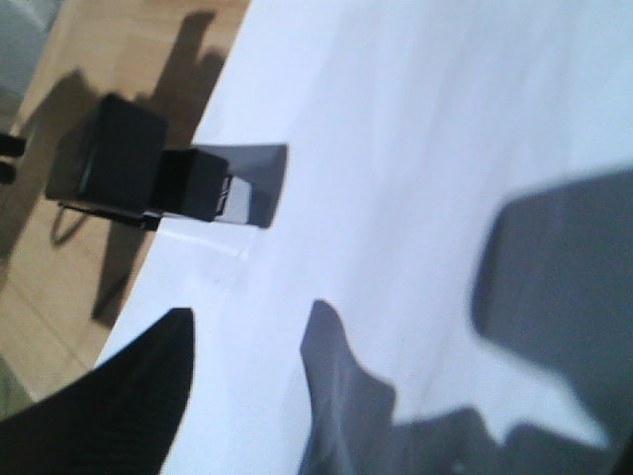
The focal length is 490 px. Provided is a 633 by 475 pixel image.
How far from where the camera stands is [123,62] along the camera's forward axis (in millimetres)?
333

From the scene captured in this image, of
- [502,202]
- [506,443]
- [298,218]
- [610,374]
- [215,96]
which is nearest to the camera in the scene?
[506,443]

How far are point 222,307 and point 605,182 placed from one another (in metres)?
0.155

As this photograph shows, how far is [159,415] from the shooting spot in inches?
3.99

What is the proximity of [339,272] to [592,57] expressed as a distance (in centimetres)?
10.9

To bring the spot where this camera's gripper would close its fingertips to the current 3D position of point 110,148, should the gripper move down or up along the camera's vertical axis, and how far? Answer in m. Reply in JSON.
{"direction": "up", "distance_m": 0.052}

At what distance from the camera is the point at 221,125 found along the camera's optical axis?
239 millimetres

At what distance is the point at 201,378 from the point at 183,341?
11.1 centimetres

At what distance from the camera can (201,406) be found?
21.4 centimetres

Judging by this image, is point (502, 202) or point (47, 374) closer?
point (502, 202)

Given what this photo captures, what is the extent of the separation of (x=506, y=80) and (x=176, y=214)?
0.121 m

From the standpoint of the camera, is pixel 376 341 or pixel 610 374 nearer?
pixel 610 374

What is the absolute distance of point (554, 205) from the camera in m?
0.148

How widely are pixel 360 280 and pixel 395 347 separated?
28 mm

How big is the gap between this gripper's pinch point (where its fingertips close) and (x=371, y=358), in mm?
59

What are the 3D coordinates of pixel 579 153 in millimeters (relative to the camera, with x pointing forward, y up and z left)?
(147, 21, -81)

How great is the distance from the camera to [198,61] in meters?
0.283

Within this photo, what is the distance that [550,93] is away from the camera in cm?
15.4

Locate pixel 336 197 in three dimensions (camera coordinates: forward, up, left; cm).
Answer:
(19.3, 1.0, -1.0)

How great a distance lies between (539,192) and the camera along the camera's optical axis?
152 millimetres

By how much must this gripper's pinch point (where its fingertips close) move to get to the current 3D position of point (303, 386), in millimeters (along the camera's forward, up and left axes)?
(66, -33, 3)

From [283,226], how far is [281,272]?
0.020 meters

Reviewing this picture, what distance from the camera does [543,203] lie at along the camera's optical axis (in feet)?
0.493

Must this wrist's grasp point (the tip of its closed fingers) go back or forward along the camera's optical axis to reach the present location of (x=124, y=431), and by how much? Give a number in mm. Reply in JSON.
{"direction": "back", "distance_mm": 37}

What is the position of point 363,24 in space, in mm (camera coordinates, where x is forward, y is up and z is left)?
(198, 81, -21)

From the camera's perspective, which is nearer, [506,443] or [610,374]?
[506,443]

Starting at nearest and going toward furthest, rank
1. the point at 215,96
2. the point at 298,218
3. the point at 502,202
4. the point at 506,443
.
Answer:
the point at 506,443 < the point at 502,202 < the point at 298,218 < the point at 215,96
